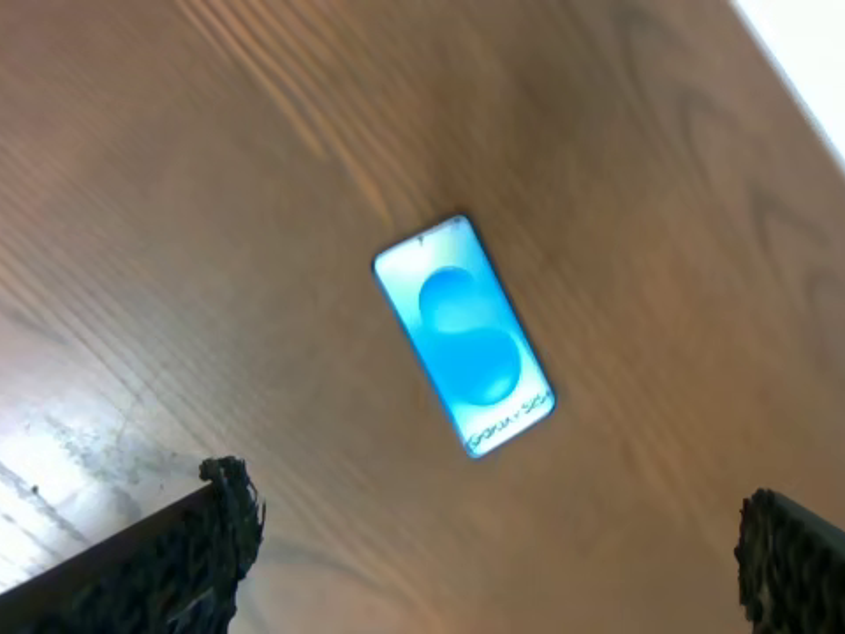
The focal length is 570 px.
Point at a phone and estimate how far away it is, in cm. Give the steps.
Pixel: (433, 272)
Endpoints: (417, 236), (515, 433)
Size in pixels = √((515 − 417)² + (433 − 236)²) = 220 px
Real size ≈ 15.5 cm
Depth = focal length × real size ÷ size in pixels = 570 × 15.5 ÷ 220 = 40.2 cm
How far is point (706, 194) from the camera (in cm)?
47.6
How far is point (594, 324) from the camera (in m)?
0.442
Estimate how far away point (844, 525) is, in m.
0.546
